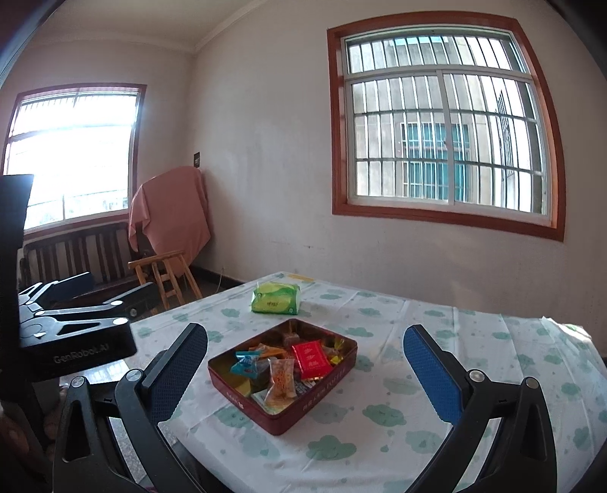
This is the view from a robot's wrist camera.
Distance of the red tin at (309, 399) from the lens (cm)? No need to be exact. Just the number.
30
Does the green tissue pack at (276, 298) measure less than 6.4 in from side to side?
yep
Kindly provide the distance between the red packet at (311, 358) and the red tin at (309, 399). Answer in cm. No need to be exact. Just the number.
10
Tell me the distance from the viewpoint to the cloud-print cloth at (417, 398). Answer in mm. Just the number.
316
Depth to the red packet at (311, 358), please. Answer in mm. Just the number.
403
